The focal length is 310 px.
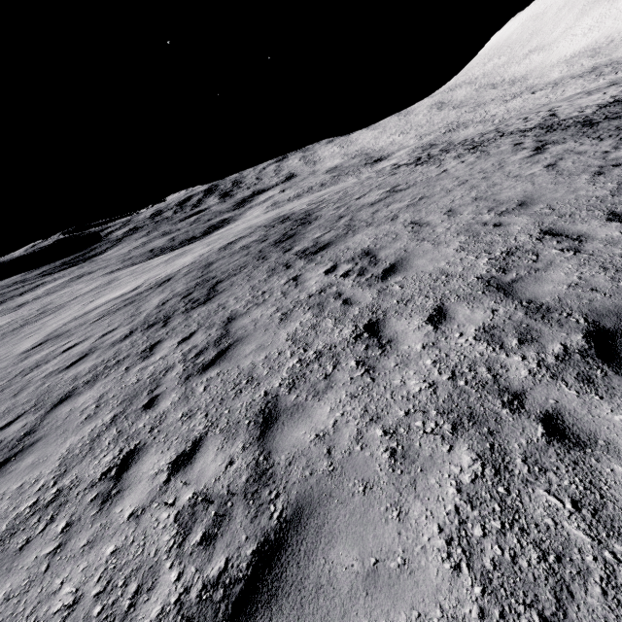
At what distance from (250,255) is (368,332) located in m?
9.97

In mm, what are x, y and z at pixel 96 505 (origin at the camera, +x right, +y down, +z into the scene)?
(-2636, 2397, 3826)

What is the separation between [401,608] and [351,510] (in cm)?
74

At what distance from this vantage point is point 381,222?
11133 millimetres

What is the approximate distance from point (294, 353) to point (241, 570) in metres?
3.10

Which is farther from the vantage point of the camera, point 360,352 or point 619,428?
point 360,352

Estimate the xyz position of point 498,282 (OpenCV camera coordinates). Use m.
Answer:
(3.09, -0.47, 5.13)

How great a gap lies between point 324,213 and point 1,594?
665 inches

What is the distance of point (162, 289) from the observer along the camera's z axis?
45.5 feet

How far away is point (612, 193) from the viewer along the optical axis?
664 centimetres

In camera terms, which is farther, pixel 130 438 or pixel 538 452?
pixel 130 438

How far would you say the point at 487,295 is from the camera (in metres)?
4.89

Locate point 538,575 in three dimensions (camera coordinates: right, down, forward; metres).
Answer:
(1.47, 1.71, 2.01)

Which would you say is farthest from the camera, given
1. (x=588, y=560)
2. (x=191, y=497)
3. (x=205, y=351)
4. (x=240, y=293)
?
(x=240, y=293)

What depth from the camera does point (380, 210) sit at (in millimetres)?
12914

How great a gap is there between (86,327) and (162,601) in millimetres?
12545

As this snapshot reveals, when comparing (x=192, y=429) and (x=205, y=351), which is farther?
(x=205, y=351)

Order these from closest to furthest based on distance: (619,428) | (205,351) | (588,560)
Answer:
(588,560), (619,428), (205,351)

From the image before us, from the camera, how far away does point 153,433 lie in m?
4.72

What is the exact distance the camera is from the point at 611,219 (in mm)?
5699

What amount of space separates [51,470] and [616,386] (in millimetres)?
7318

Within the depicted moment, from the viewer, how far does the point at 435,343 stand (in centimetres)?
432

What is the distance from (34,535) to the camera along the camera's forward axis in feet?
12.3
